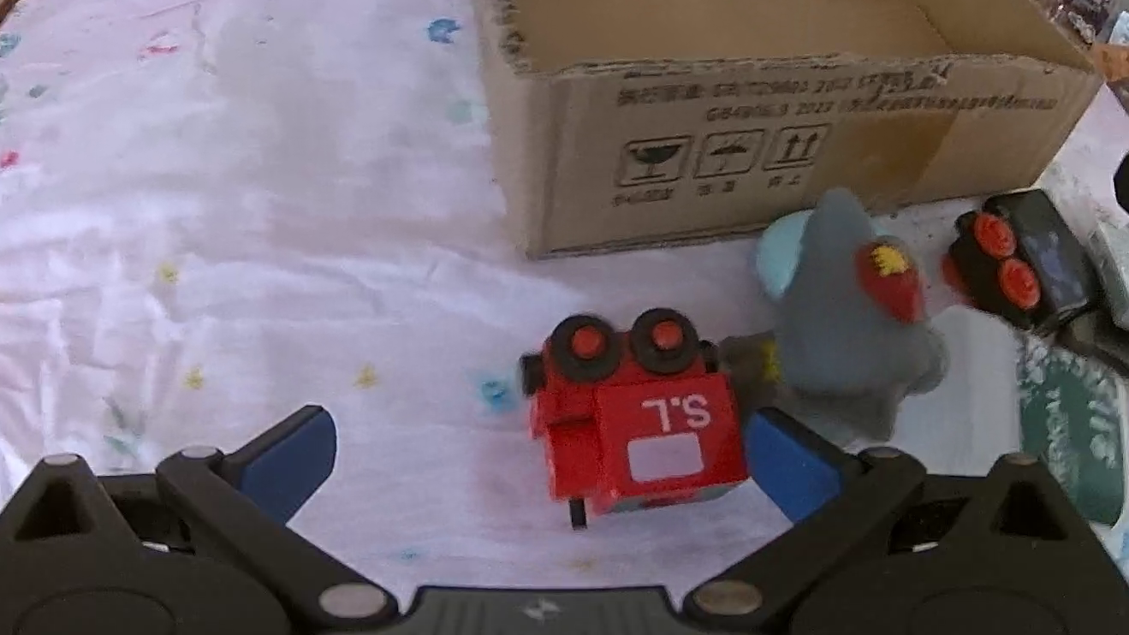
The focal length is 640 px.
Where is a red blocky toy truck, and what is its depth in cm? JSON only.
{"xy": [631, 414], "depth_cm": 14.6}
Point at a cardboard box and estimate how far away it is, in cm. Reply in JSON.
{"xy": [912, 40], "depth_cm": 27.4}
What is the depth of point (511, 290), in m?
0.198
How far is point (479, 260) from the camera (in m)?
0.202
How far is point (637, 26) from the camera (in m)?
0.262
